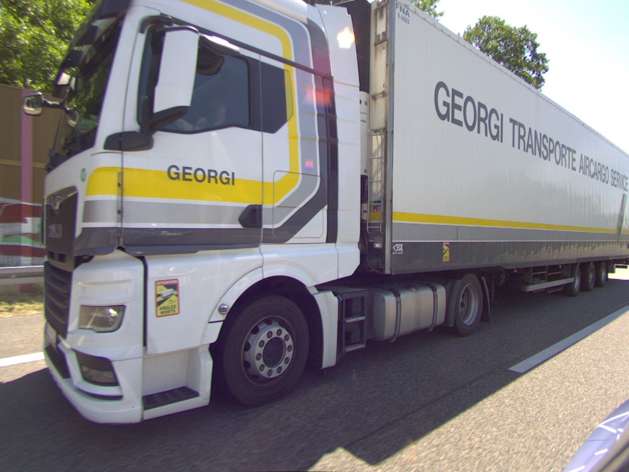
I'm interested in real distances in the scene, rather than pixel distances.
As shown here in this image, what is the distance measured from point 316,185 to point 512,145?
443 centimetres

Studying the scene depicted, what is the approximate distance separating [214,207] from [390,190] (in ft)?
8.01

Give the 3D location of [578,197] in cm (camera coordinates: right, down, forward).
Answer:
(590, -84, 902)

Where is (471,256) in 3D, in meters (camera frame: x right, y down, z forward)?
(2.18, 0.27, 5.54)

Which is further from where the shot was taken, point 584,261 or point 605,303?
point 584,261

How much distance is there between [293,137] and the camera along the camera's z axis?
3.52m

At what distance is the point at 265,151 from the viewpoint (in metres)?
3.32

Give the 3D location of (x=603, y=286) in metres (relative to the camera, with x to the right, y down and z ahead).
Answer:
(7.90, 1.32, 11.05)

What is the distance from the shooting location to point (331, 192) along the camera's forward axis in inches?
150

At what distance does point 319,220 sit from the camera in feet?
12.3

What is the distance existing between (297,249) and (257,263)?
19.3 inches

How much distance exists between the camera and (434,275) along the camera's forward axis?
19.6 ft

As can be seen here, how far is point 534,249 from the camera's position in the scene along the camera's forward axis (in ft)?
23.2

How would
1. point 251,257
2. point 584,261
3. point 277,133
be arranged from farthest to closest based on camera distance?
1. point 584,261
2. point 277,133
3. point 251,257

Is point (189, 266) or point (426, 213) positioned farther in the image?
point (426, 213)

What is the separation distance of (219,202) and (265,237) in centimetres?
50

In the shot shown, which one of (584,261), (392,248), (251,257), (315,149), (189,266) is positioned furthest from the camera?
(584,261)

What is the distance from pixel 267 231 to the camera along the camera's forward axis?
3309mm

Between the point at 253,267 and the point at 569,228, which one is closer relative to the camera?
the point at 253,267

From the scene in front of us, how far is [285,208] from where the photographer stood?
3.44 m

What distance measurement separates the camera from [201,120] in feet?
9.67

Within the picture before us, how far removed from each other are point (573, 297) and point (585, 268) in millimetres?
1286

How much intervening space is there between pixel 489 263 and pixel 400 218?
7.26 feet
